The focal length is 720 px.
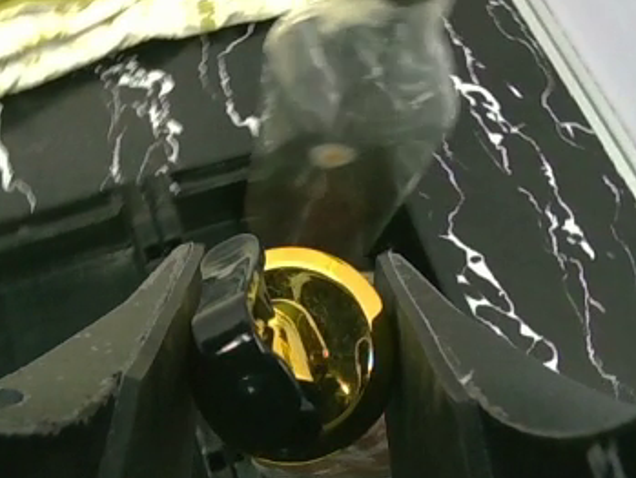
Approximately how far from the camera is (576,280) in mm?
422

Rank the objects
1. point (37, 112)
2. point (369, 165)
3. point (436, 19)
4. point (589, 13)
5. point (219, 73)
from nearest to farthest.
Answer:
point (436, 19) → point (369, 165) → point (37, 112) → point (219, 73) → point (589, 13)

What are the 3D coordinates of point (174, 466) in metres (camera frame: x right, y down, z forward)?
(-0.013, 0.020, 0.064)

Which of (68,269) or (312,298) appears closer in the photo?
(312,298)

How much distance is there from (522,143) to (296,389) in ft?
1.221

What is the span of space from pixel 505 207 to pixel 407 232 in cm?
12.1

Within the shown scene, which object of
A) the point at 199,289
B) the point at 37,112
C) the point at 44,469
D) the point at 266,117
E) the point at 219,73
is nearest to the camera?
the point at 44,469

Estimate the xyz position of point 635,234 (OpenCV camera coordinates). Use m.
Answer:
(0.193, -0.003, 0.438)

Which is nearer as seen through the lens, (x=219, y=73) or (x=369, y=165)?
(x=369, y=165)

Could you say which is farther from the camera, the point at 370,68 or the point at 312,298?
the point at 370,68

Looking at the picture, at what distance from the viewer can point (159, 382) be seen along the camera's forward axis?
0.082 m

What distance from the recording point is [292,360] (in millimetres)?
119

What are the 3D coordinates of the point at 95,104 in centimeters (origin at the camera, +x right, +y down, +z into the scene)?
(-13.0, -7.8, 41.0)

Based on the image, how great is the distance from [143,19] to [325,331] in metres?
0.335

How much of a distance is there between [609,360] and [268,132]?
26.0cm

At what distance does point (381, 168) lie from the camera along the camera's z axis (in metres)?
0.232

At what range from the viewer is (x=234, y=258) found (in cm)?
13.7

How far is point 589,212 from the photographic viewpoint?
1.438 ft

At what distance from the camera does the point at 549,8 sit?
546mm

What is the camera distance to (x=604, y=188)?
1.462 feet

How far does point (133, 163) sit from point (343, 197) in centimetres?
19.0

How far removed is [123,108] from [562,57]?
13.15 inches

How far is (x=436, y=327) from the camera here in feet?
0.322
